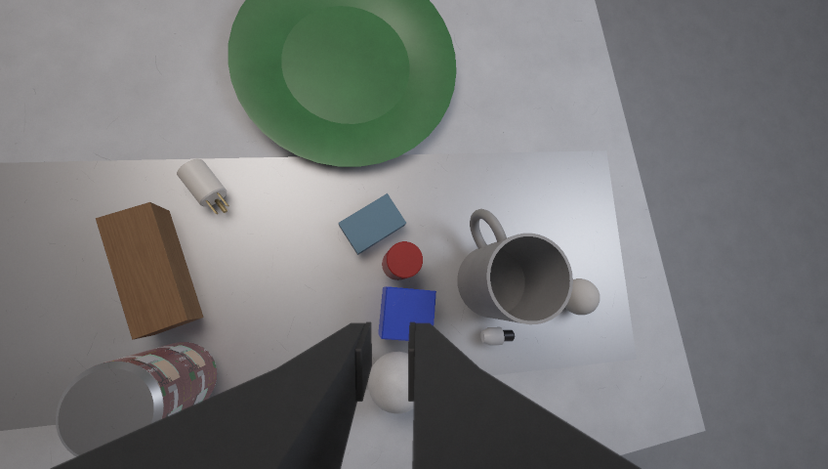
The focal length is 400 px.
Horizontal alignment with the plug at pixel (496, 336) requires moving which way, left or right? right
In this image, how far are the gripper's fingertips from the block at pixel (404, 311), in m? No need to be exact. 0.23
For the can at pixel (133, 394), give the up-or-down offset from the gripper's boresight in the wrist image. Use m. No need to be exact. Use signs: + is up. -0.08
How should I move, left or right, to get my gripper in line with the block at pixel (148, 270)? left
